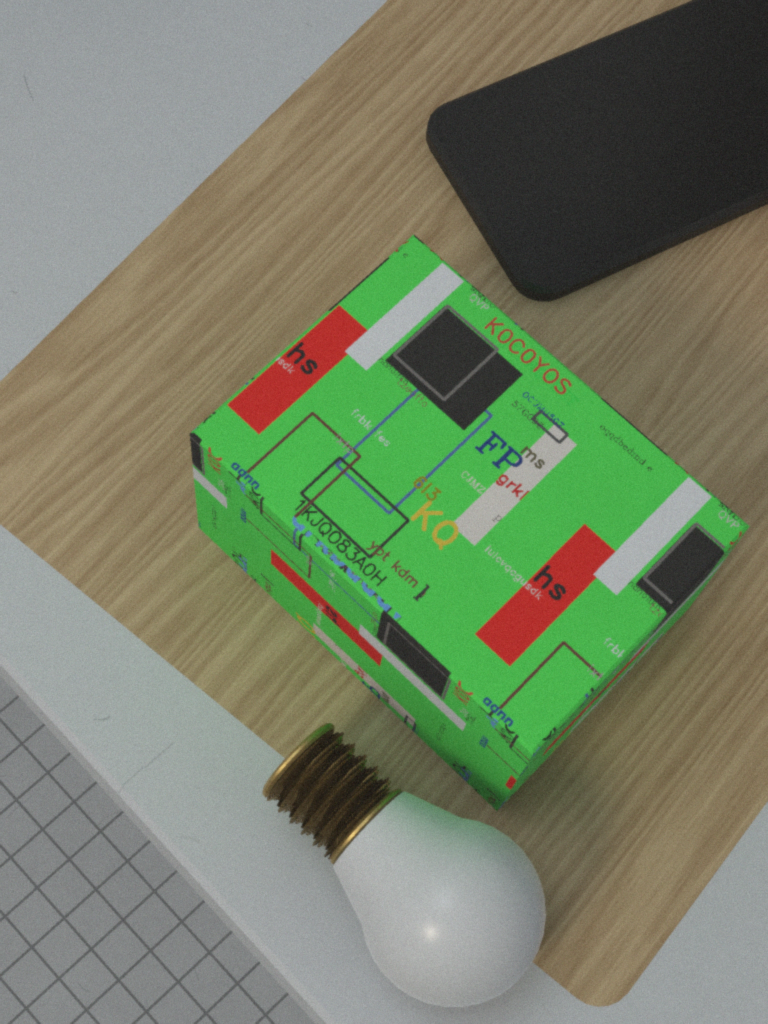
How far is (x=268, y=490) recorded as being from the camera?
417 millimetres

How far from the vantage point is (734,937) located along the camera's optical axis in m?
0.452

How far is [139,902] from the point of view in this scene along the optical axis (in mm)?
1112

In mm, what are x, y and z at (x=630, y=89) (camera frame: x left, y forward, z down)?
(-76, 535, -130)

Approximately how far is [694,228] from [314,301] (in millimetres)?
116

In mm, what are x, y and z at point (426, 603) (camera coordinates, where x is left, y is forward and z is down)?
(-10, 409, 22)

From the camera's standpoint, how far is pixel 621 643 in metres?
0.409

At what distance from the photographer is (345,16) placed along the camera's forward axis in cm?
54.8

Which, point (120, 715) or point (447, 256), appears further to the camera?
point (447, 256)

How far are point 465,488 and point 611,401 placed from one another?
101 millimetres

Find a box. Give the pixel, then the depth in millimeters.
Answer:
(456, 516), 417 millimeters

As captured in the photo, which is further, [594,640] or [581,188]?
[581,188]

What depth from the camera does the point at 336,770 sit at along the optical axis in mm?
429

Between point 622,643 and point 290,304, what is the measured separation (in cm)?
16.0

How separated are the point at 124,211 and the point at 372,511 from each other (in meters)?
0.154

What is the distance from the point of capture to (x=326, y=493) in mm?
417

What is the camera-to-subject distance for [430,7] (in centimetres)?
55.1

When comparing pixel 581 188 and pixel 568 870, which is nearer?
pixel 568 870
